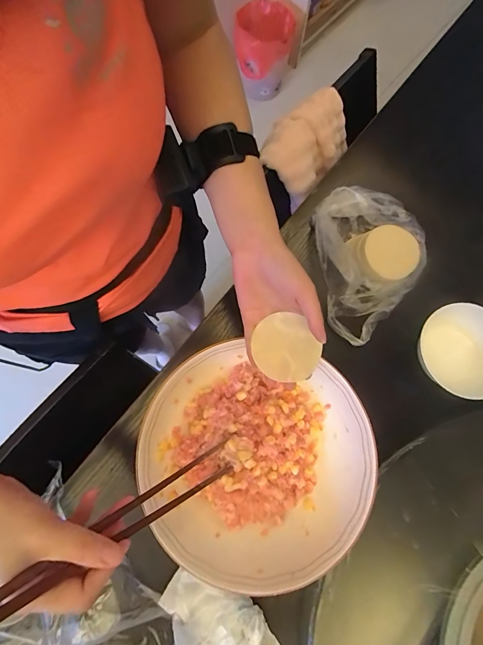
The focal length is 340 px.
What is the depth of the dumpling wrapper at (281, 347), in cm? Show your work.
Edges: (250, 347), (322, 347)
True span ≈ 7.7 cm
Span in the image = 322 − 250 = 72 px
Distance = focal length × true span / span in the image = 340 × 7.7 / 72 = 36.4 cm
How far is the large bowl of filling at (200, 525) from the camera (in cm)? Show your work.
Edges: (242, 339), (242, 594)
True span ≈ 29.9 cm
Span in the image = 594 − 339 = 255 px
Distance = focal length × true span / span in the image = 340 × 29.9 / 255 = 39.9 cm
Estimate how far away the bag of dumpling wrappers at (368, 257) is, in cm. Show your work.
Edges: (360, 186), (360, 347)
True span ≈ 23.2 cm
Span in the image = 347 − 186 = 161 px
Distance = focal length × true span / span in the image = 340 × 23.2 / 161 = 49.0 cm
